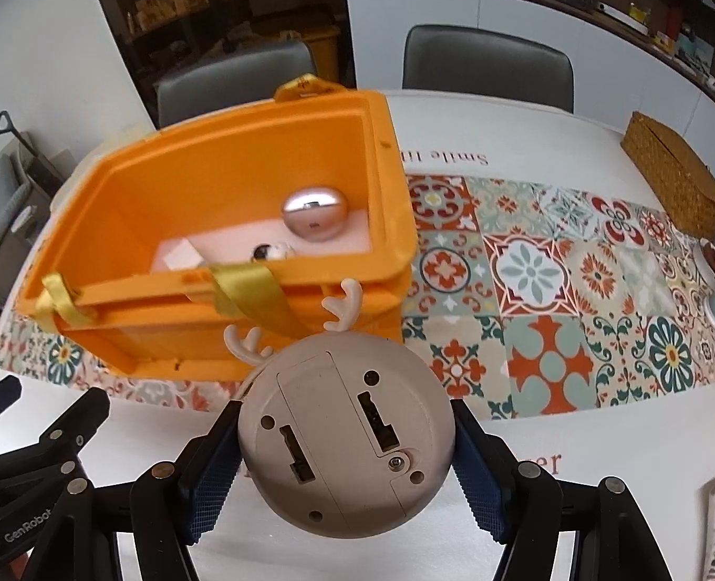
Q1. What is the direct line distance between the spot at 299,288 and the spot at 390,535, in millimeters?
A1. 189

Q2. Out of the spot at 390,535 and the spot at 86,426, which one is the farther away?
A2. spot at 390,535

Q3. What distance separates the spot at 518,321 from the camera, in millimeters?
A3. 270

